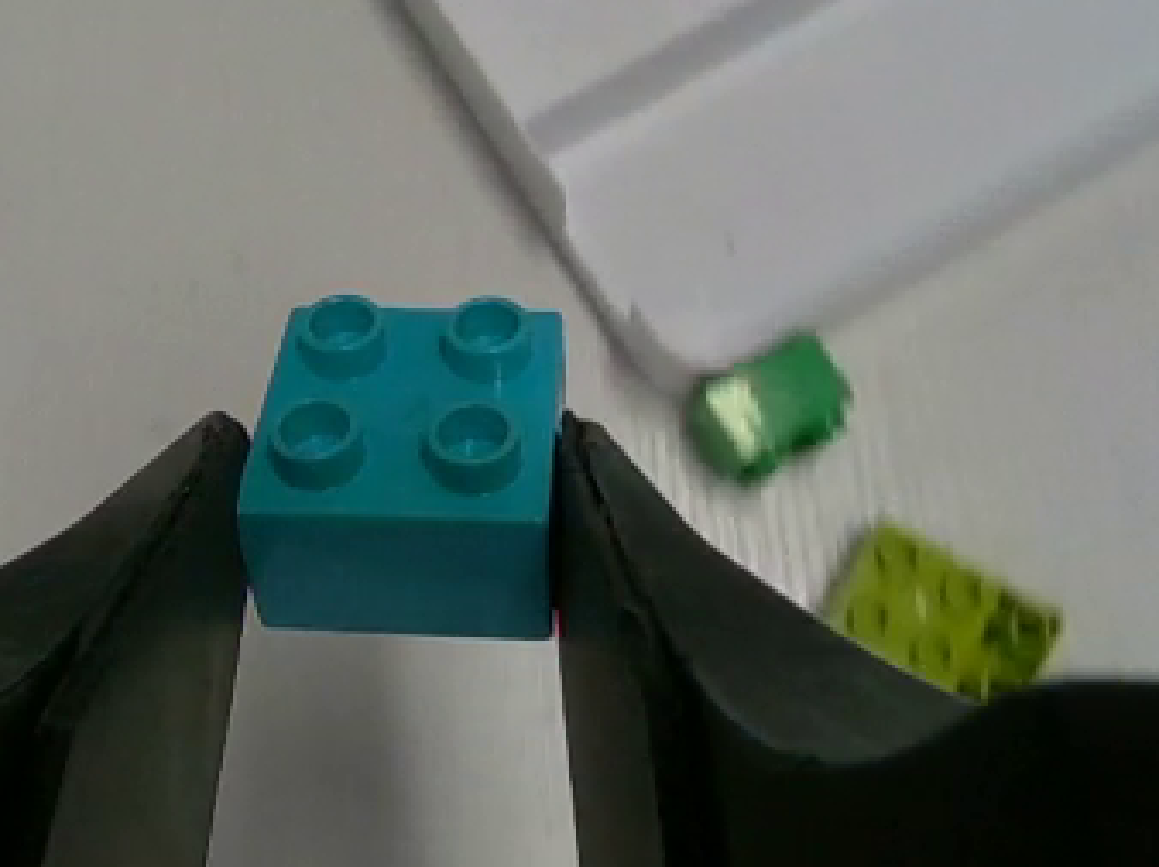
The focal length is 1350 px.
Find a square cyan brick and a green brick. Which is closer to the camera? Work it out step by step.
Square cyan brick: pixel (396, 495), depth ≈ 13.3 cm
Green brick: pixel (944, 621), depth ≈ 30.9 cm
Compare the depths: 13.3 < 30.9
Closer to the camera: square cyan brick
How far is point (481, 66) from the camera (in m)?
0.340
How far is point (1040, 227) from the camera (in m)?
0.357
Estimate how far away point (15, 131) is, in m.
0.381
